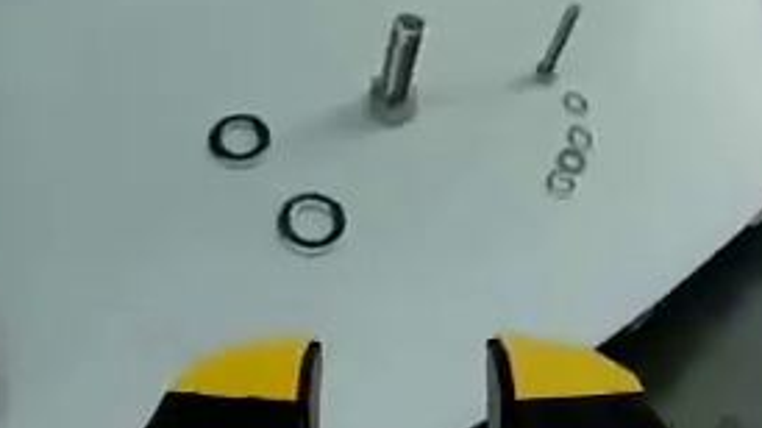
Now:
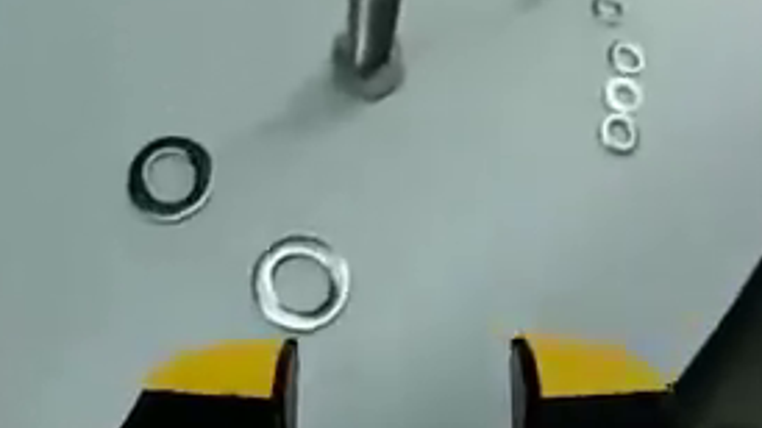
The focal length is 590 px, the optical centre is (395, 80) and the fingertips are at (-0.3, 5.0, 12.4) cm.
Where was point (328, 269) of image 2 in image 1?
[336, 219]
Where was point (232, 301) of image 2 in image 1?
[264, 224]
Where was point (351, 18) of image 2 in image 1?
[387, 63]
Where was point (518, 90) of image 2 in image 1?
[496, 141]
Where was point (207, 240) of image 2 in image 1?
[256, 183]
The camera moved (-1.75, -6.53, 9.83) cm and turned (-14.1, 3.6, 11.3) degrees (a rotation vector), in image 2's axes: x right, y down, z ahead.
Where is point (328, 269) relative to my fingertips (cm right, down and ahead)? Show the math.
Match in image 1: (336, 219)
Lens distortion: small
Without the rotation = (336, 219) rotated by (14.1, -3.6, -11.3) degrees = (314, 85)
Shift in y = 85 - 269 = -184 px
Pixels from centre = 85 - 80 = 5 px
Depth = (focal length · move down - pixels from centre · move ahead) / shift = (590 · (-6.53) - 5 · 9.83) / (-184) = (-3852.7 - 49.15) / (-184) = -3901.85 / (-184) = 21.2 cm
Right of the camera ≈ -2.5 cm
Down from the camera ≈ 7.0 cm
From the fingertips = (right, down, depth) - fingertips = (-2.5, 7.0, 21.2) - (-0.3, 5.0, 12.4) = (-2.2, 2.0, 8.8) cm
Is that point where the fingertips would close? no
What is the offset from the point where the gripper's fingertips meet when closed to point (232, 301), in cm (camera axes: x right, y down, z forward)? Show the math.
Match in image 1: (264, 224)
Lens distortion: significant, but it mostly cancels in the depth
Without the rotation = (264, 224) rotated by (14.1, -3.6, -11.3) degrees = (246, 104)
Shift in y = 104 - 301 = -197 px
Pixels from centre = 104 - 80 = 24 px
Depth = (focal length · move down - pixels from centre · move ahead) / shift = (590 · (-6.53) - 24 · 9.83) / (-197) = (-3852.7 - 235.92) / (-197) = -4088.62 / (-197) = 20.8 cm
Right of the camera ≈ -6.2 cm
Down from the camera ≈ 8.4 cm
From the fingertips = (right, down, depth) - fingertips = (-6.2, 8.4, 20.8) - (-0.3, 5.0, 12.4) = (-5.9, 3.4, 8.4) cm
Is that point where the fingertips would close? no
